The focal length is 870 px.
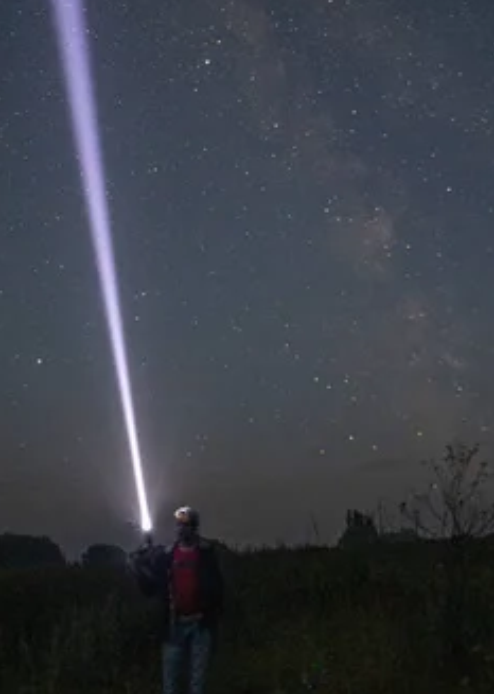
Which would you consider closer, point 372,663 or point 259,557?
point 372,663

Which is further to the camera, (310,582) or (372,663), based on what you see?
(310,582)

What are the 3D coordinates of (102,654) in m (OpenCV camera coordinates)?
(-1.61, 3.43, 10.36)

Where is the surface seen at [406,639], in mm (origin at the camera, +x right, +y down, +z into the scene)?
(1630, 2956, 9269)

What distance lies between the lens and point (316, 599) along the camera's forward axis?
41.4ft

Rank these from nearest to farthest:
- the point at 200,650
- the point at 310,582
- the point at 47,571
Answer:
the point at 200,650
the point at 310,582
the point at 47,571

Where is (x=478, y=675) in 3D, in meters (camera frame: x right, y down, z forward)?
(1.97, 2.77, 7.75)

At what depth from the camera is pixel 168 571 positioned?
8.68 m

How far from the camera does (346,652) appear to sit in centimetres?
940

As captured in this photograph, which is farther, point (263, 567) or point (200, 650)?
point (263, 567)

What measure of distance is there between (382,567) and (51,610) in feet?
16.3

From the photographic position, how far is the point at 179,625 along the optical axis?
841 cm

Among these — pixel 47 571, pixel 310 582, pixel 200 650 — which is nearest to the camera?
pixel 200 650

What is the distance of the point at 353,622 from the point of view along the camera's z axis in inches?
428

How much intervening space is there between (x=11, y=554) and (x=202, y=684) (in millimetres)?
62465

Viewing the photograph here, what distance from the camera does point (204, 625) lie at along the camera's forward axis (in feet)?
27.5

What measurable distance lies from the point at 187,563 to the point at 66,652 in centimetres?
254

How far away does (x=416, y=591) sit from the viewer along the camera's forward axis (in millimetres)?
11938

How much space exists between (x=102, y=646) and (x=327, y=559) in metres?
5.79

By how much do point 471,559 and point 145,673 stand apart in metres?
3.75

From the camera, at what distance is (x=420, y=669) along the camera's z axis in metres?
8.28

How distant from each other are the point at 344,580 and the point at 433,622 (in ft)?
14.4

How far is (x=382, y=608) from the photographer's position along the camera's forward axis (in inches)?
444
